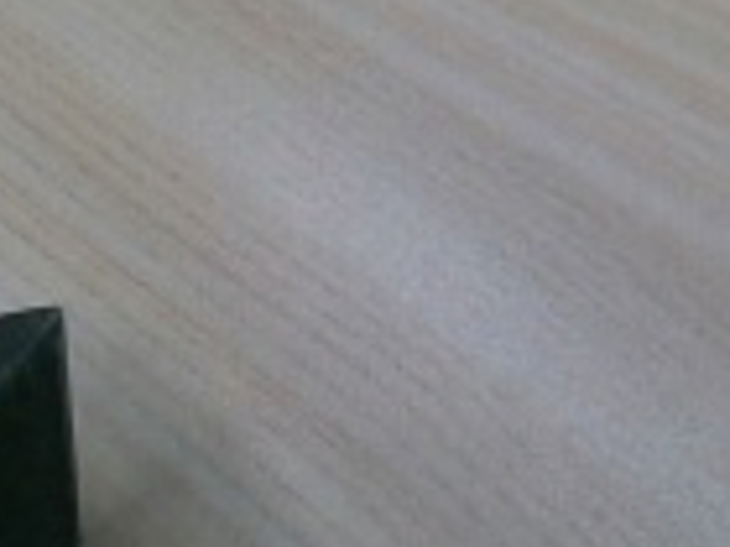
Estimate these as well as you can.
Q1. Which is closest to the camera between point (65, 450) and point (7, 122)?
a) point (65, 450) b) point (7, 122)
A1. a

Q2. How far does the camera sit from point (247, 299)?
a) 11.6 cm b) 7.6 cm
A2. a

Q3. Compare point (13, 13) with point (503, 424): which one is closer to the camera?
a) point (13, 13) b) point (503, 424)
A3. b

